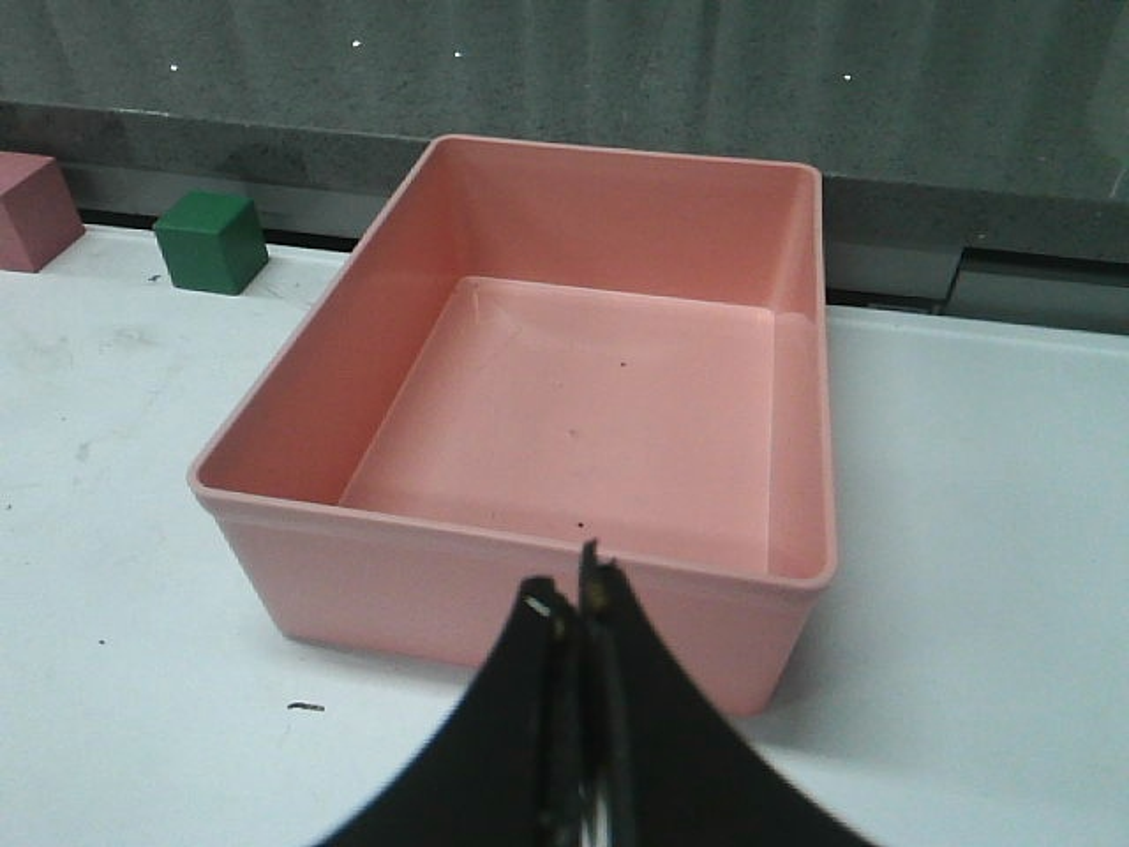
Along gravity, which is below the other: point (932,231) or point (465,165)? point (932,231)
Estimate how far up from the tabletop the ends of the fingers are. ~24.2 cm
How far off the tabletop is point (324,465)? ~3.2 cm
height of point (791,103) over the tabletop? ~9.0 cm
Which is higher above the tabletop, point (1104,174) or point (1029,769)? point (1104,174)
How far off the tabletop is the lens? ~34.4 cm
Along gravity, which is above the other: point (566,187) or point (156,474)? point (566,187)
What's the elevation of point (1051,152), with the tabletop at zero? ~8.9 cm
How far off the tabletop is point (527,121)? ~9.2 cm
